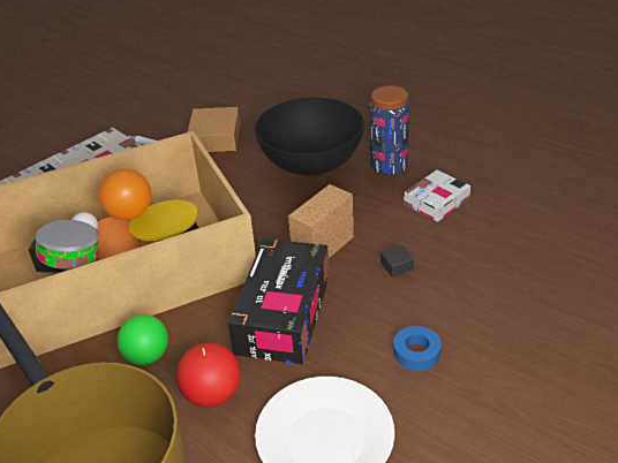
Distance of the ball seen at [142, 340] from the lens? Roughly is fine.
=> 99 centimetres
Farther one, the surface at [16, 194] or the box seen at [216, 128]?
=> the box seen at [216, 128]
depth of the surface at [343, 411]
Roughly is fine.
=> 95 centimetres
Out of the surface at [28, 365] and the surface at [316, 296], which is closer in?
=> the surface at [28, 365]
